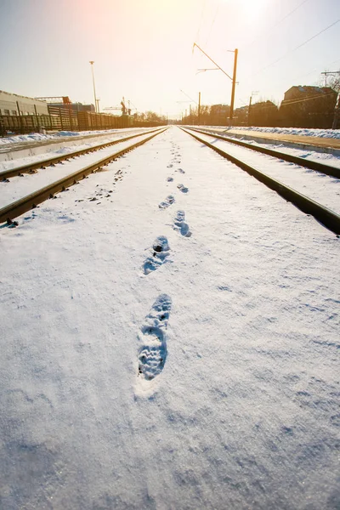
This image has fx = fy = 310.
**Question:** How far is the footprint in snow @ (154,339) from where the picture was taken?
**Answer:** 31.8 inches

